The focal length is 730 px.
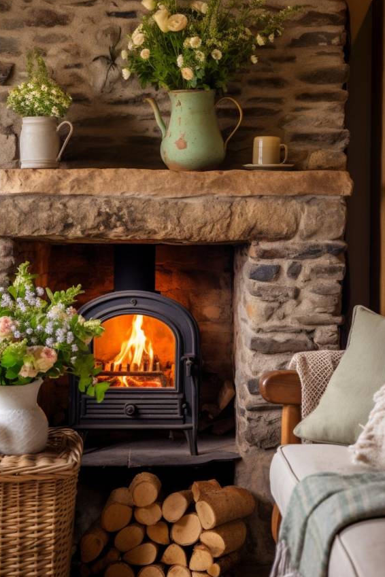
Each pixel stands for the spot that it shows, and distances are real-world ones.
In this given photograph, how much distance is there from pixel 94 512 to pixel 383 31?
231 centimetres

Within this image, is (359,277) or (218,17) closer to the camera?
(218,17)

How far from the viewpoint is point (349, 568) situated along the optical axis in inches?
61.1

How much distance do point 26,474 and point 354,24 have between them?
2546 mm

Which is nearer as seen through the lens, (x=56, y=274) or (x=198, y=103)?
(x=198, y=103)

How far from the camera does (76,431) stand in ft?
9.78

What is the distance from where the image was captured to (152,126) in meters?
3.05

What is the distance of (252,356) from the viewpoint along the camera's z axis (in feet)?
9.51

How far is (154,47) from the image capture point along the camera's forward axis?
2785 mm

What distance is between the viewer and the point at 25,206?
109 inches

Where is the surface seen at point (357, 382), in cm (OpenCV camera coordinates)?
(53, 30, 236)

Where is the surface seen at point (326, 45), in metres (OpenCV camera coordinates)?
(0.55, -1.00, 3.00)

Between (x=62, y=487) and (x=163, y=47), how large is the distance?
5.46ft

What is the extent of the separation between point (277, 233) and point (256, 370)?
0.55 metres

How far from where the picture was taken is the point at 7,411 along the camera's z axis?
231 centimetres

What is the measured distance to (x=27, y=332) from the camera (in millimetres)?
2270

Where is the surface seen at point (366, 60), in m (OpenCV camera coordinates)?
(0.82, -1.08, 3.47)

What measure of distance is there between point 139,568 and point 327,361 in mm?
1016

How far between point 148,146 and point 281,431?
1291 millimetres

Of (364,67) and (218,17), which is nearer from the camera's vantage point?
(218,17)

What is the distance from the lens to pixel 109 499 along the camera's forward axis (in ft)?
9.01
